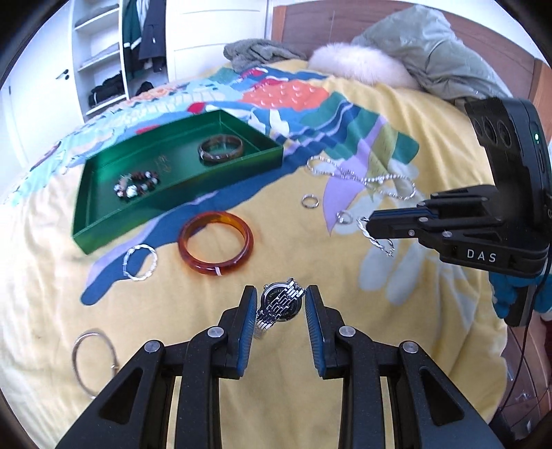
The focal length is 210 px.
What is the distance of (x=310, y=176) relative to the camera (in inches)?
11.27

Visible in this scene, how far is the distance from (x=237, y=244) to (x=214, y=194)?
0.09 meters

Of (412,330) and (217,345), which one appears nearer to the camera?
(217,345)

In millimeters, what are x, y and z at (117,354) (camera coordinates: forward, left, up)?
(126, 148, -108)

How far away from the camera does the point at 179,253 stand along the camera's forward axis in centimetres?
18.7

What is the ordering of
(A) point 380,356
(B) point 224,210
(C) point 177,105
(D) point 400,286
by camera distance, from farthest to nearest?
(C) point 177,105, (B) point 224,210, (D) point 400,286, (A) point 380,356

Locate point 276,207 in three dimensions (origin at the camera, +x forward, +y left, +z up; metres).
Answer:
(0.247, 0.005, 0.033)

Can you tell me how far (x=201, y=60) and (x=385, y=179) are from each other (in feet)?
5.09

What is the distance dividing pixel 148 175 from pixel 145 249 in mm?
133

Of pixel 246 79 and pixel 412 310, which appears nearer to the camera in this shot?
pixel 412 310

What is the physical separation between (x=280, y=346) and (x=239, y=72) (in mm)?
920

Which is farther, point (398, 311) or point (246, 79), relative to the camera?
point (246, 79)

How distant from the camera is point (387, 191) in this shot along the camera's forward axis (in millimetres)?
267

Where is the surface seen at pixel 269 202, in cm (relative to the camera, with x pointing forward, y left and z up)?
(25.1, 1.3, 3.9)

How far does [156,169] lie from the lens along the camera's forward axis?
0.926 feet

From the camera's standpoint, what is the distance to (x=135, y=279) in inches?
6.79

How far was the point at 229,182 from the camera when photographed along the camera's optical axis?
26.3cm

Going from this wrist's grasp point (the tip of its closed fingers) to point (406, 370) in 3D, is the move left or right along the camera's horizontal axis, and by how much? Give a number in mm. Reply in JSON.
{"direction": "right", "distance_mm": 44}

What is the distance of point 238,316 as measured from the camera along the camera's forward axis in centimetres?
8.9

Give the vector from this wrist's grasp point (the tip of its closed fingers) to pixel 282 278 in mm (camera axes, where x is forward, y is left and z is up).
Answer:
(60, -2, -4)

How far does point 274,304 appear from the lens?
0.376 ft

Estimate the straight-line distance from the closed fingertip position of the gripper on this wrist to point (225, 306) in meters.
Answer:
0.07

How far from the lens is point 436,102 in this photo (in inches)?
11.46

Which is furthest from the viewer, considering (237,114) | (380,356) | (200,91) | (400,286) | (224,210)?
(200,91)

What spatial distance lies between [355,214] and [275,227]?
0.319ft

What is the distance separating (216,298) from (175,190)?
5.20 inches

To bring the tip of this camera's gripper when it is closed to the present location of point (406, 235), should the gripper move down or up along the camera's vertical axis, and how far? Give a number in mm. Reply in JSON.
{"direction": "up", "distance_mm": 35}
